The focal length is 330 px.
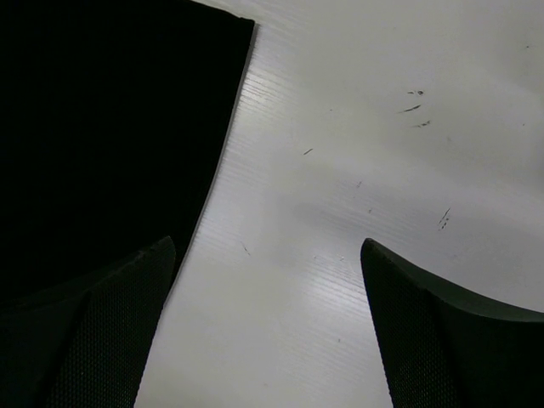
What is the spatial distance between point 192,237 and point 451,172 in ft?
0.700

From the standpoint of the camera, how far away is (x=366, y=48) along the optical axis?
0.232m

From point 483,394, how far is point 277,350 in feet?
0.875

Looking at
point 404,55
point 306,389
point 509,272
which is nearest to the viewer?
point 404,55

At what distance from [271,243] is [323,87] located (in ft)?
0.426

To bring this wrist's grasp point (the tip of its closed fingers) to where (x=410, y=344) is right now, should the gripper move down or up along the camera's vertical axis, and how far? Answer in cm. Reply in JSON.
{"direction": "down", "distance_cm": 2.0}

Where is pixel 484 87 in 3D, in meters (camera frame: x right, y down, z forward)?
(0.143, -0.079, 0.229)

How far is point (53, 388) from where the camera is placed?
2.83 inches

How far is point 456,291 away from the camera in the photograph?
8.7 centimetres

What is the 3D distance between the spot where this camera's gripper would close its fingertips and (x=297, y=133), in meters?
0.128

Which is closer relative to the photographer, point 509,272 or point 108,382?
point 108,382

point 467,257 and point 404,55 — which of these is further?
point 467,257

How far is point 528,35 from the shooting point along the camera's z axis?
0.717 ft

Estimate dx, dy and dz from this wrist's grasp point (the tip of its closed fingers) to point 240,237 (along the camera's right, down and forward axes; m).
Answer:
(-0.027, 0.011, 0.132)

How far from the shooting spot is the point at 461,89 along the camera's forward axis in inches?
9.11

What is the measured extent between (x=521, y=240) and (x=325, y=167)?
161 mm

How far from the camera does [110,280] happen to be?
0.094 metres

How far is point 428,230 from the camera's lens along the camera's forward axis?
0.853 feet

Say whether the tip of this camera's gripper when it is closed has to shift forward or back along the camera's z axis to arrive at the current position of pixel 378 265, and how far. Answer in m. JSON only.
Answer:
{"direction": "back", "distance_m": 0.030}

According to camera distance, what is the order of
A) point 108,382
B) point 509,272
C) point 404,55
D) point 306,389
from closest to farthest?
point 108,382
point 404,55
point 509,272
point 306,389

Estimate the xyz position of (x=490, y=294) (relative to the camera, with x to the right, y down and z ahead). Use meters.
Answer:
(0.171, 0.075, 0.267)

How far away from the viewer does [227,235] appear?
282 millimetres

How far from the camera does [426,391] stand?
3.24 inches

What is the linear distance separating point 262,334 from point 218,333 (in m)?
0.041

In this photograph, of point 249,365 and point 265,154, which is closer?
point 265,154

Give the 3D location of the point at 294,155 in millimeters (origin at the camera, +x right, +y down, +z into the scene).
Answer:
(11, -36, 258)

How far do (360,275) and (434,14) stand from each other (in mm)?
199
